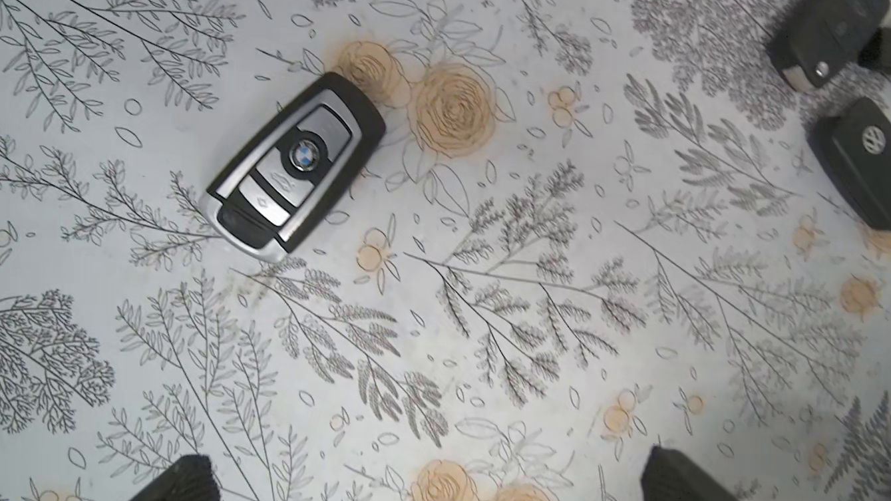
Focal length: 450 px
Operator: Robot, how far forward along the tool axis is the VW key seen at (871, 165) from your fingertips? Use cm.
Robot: 14.1 cm
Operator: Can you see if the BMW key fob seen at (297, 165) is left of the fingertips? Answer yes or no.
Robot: yes
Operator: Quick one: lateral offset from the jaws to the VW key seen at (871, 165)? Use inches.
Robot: right by 8.5 in
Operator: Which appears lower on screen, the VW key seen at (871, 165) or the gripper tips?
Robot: the gripper tips
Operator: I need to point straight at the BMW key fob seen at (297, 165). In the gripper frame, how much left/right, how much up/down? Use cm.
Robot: left by 4.8 cm, up by 2.7 cm
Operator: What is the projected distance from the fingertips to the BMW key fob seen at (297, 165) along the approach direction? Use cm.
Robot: 10.0 cm
